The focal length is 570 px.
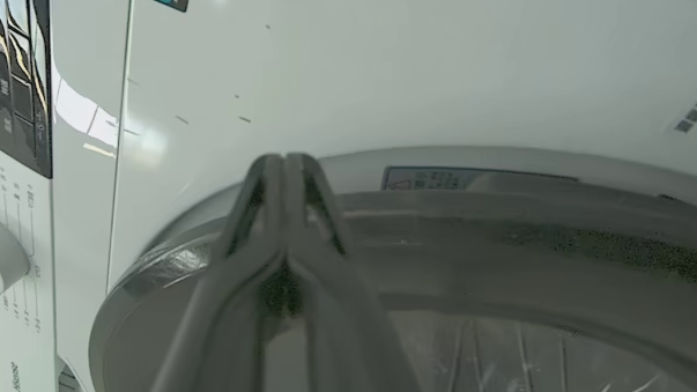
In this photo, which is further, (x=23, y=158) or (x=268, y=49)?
(x=23, y=158)

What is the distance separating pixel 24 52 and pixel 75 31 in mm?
39

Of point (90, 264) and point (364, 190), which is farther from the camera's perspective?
point (90, 264)

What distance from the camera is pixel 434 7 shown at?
20.7 centimetres

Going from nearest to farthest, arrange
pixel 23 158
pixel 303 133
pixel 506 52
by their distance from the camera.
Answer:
pixel 506 52, pixel 303 133, pixel 23 158

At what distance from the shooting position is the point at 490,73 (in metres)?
0.221

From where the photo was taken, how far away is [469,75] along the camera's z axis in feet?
0.731

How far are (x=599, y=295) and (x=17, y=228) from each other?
337mm

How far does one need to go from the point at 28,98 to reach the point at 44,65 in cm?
2.9

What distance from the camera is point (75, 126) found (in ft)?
0.922

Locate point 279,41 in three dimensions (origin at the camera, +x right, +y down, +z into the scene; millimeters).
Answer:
(-28, -63, 225)

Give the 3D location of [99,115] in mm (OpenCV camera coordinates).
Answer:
(-125, -40, 271)

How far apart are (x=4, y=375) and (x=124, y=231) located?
283 mm

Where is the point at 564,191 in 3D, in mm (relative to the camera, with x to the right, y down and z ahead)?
(80, -2, 224)

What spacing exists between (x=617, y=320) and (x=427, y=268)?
0.079 m

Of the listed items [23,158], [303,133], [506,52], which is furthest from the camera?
[23,158]

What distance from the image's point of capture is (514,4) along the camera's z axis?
0.202 m

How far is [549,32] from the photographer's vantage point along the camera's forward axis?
0.681 ft

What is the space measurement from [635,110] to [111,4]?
214mm

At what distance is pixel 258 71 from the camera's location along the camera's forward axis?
0.772 feet

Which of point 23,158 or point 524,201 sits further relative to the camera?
point 23,158

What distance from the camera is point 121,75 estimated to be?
0.252 m

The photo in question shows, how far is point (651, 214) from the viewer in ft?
0.707
